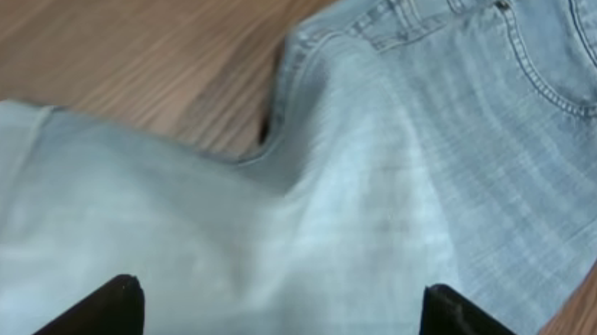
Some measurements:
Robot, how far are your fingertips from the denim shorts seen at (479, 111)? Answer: Something like 25.8 centimeters.
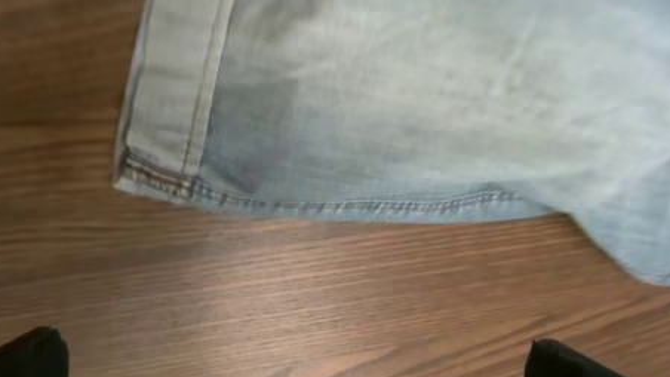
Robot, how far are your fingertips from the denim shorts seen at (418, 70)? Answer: Something like 18.0 centimeters.
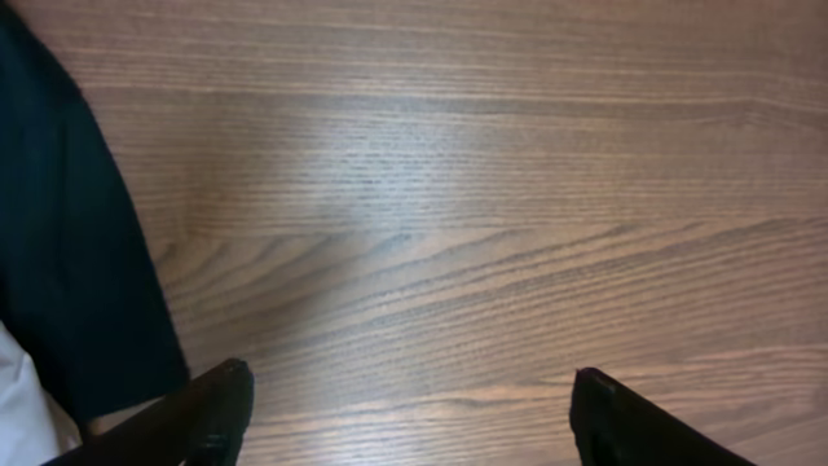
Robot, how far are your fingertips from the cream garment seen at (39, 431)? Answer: Something like 24.1 centimeters.
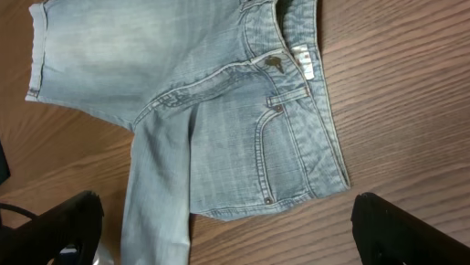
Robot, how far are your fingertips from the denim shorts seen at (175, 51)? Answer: Something like 37.5 centimeters.
